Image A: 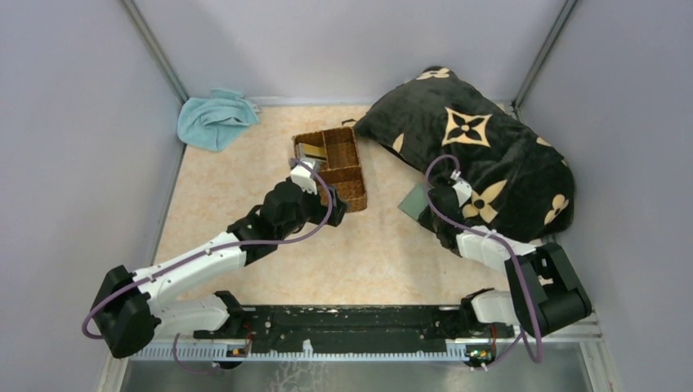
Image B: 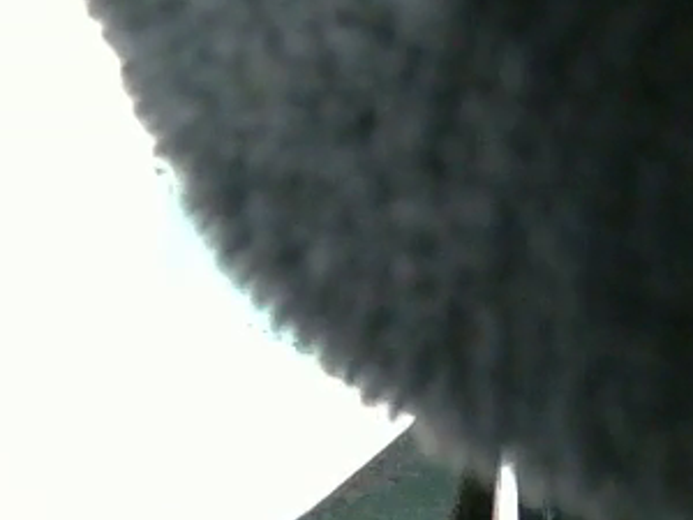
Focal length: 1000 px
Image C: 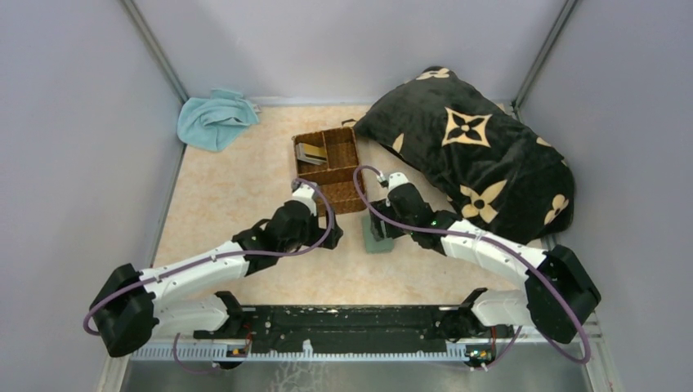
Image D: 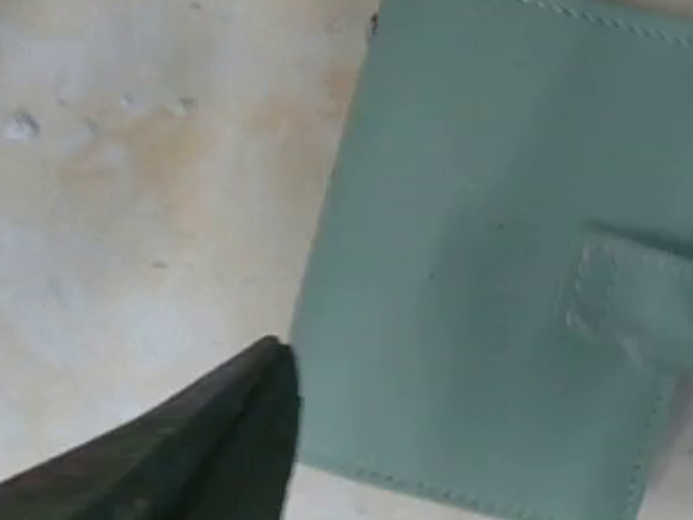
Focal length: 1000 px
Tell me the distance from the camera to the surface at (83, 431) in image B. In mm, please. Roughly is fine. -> Looks like 226 millimeters.
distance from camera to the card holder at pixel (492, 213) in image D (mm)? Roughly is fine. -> Looks like 192 millimeters.
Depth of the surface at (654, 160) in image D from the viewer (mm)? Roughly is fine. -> The surface at (654, 160) in image D sits about 183 millimeters away.
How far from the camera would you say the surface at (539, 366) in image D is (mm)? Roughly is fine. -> Looks like 194 millimeters.
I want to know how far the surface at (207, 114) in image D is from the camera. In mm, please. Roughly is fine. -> About 239 millimeters.
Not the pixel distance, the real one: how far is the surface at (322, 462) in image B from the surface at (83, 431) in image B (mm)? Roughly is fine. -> About 60 millimeters apart.
